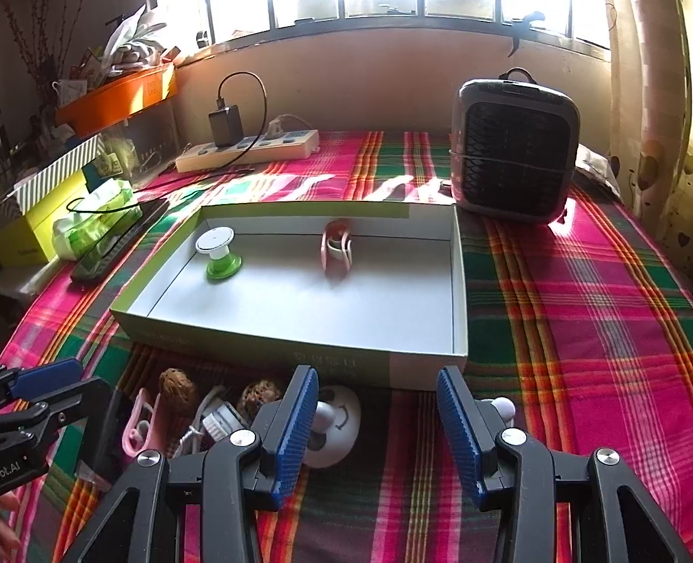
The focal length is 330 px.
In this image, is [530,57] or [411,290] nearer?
[411,290]

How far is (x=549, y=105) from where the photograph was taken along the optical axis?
20.2 centimetres

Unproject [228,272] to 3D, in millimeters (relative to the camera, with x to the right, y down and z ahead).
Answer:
(-98, -8, 261)

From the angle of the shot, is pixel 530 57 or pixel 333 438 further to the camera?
pixel 530 57

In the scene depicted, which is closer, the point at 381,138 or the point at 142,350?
the point at 142,350

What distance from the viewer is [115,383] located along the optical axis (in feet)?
0.63

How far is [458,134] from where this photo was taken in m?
0.26

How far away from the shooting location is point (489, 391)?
0.16 metres

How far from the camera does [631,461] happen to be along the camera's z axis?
0.11 metres

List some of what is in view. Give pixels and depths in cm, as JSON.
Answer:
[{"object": "pink clip", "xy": [335, 250], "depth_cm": 24.9}, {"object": "shallow green-sided box", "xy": [430, 361], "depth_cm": 14.9}, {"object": "green-and-white spool", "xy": [220, 252], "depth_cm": 25.4}, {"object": "white round toy", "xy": [337, 428], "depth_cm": 13.9}, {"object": "small black-and-grey heater", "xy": [516, 147], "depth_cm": 23.3}]

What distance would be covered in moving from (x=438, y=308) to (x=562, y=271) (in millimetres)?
121

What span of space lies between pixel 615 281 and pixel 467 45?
462 millimetres

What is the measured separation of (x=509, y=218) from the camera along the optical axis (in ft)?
0.91

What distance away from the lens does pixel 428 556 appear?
104mm

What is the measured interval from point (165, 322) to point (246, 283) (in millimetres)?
82

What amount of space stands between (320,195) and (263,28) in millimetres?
448

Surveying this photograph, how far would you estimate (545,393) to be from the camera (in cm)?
15.5

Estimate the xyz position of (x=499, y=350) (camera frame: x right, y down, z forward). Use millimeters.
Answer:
(93, 42, 182)
